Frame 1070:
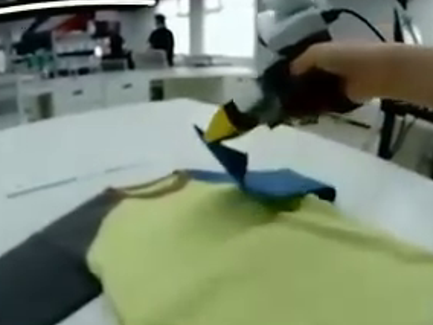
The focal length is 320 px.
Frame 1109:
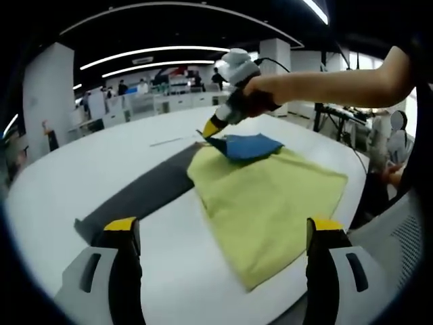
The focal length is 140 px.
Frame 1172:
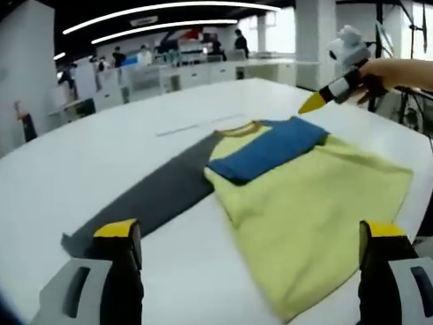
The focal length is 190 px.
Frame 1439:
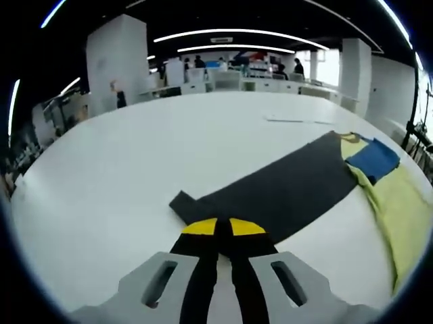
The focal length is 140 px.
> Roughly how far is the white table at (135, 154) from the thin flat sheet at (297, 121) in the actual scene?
A straight line from the white table at (135, 154) to the thin flat sheet at (297, 121) would be 46.1 cm long.
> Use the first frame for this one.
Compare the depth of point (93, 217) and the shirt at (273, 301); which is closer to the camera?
Looking at point (93, 217) and the shirt at (273, 301), what sits nearer the lens is the shirt at (273, 301).
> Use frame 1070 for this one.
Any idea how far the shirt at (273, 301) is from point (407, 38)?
The vector from the shirt at (273, 301) to point (407, 38) has a length of 77.5 cm.
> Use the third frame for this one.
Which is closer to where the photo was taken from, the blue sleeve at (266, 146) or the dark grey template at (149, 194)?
Checking the blue sleeve at (266, 146) against the dark grey template at (149, 194), the one with less depth is the dark grey template.
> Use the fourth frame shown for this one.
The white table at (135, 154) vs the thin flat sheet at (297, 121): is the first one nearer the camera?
Yes
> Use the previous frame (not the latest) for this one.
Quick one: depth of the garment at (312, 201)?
The garment at (312, 201) is at a depth of 25.1 cm.
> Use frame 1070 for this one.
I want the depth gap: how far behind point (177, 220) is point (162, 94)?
The front-to-back separation from point (177, 220) back to point (162, 94) is 265.6 cm.
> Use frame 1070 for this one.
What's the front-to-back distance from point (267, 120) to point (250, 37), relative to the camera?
Point (250, 37) is more remote from the camera than point (267, 120) by 469.9 cm.
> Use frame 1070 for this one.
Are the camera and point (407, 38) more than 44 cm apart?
Yes
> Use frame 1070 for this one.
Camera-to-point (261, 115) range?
The distance from the camera to point (261, 115) comes out to 32.9 cm.
